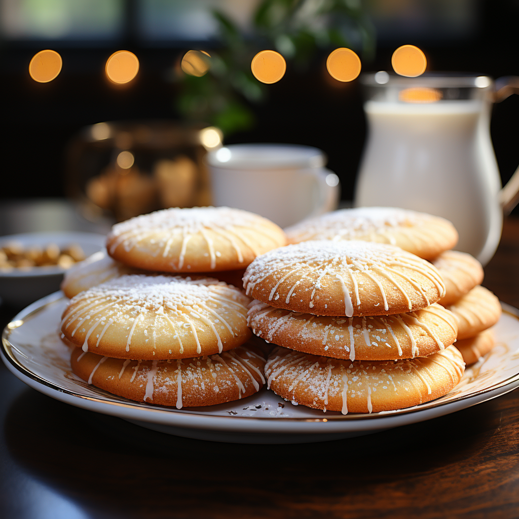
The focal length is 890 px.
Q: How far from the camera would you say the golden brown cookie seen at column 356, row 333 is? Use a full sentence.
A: The golden brown cookie seen at column 356, row 333 is at a depth of 37 centimetres.
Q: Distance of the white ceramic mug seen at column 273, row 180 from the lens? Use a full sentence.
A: The white ceramic mug seen at column 273, row 180 sits 60 centimetres from the camera.
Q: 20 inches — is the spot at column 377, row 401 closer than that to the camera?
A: Yep
